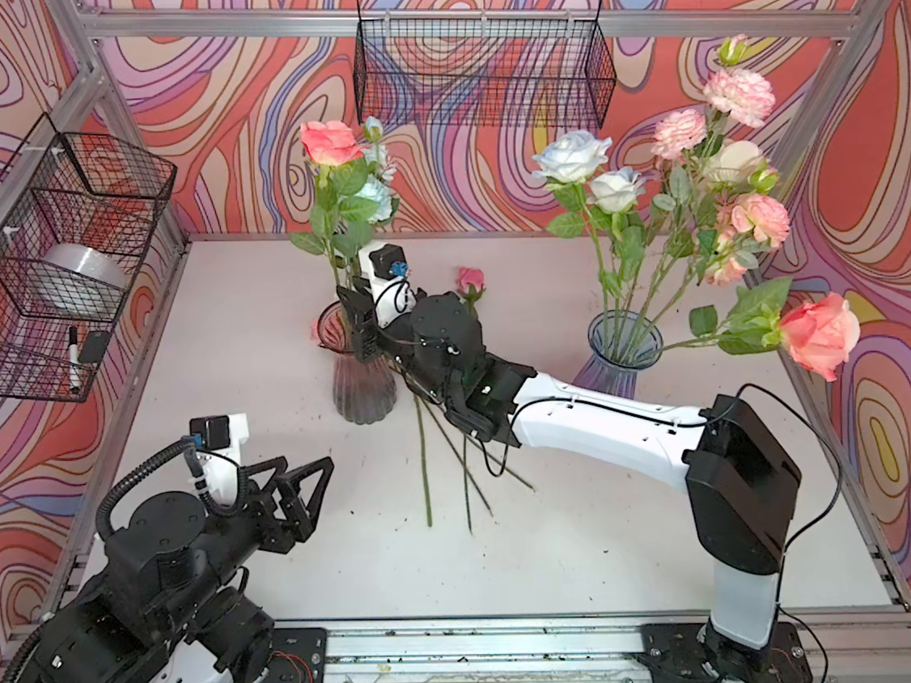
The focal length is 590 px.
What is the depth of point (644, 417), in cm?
52.6
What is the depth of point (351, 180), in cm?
74.5
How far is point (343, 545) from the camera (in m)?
0.88
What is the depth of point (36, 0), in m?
0.84
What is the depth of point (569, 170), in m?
0.69
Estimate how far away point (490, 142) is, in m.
1.12
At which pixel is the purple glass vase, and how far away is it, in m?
(622, 344), 0.846 m
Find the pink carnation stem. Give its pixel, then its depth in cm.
(692, 137), 69.9 cm
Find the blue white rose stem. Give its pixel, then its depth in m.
(612, 195), 0.744 m
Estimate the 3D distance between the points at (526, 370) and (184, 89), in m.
0.78
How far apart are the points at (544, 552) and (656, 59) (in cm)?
81.2
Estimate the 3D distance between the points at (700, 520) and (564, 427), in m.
0.14
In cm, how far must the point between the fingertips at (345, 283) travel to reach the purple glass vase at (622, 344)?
40.0
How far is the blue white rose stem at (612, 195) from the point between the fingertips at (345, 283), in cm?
35.5
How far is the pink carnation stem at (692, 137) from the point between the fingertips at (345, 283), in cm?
45.5
